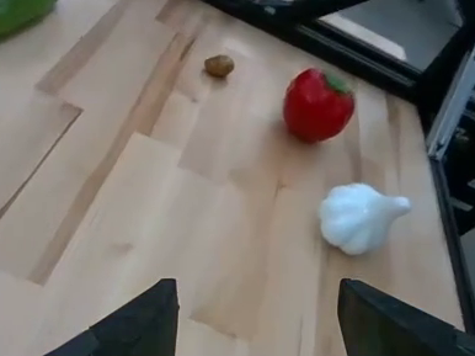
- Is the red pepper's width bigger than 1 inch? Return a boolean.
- true
